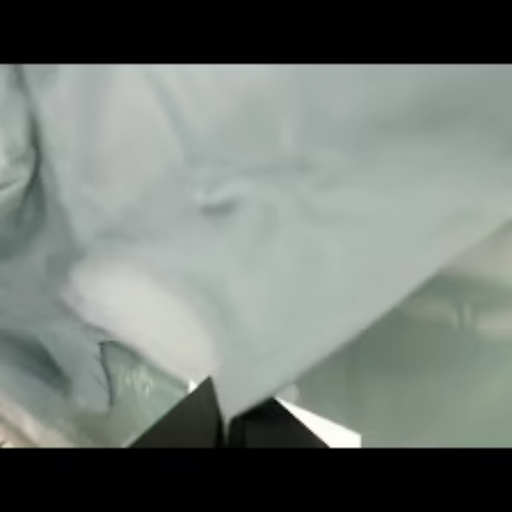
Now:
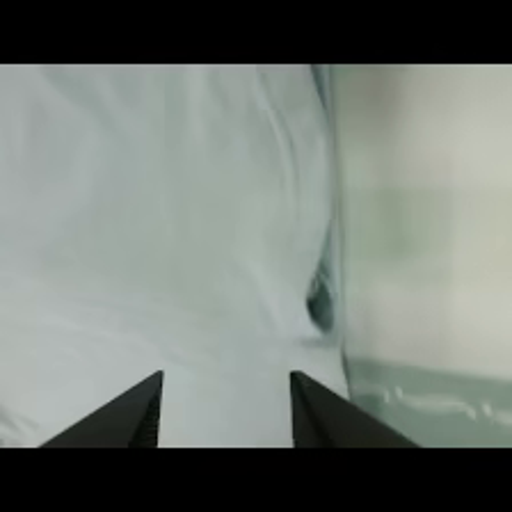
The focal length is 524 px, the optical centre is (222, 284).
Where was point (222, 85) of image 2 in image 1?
out of view
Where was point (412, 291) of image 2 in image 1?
out of view
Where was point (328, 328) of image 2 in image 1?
out of view
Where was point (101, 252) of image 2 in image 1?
[362, 166]
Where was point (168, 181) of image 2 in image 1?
out of view
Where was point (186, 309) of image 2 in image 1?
[452, 244]
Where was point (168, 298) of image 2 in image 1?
[431, 227]
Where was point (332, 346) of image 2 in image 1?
out of view
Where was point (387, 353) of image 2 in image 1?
out of view
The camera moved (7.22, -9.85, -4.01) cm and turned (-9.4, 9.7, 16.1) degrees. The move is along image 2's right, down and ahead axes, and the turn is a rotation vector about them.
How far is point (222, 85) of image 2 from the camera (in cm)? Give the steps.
In image 1: out of view, so can't triangulate
Depth ≈ 20.3 cm
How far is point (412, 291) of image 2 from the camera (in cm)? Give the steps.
In image 1: out of view, so can't triangulate
Depth ≈ 21.4 cm
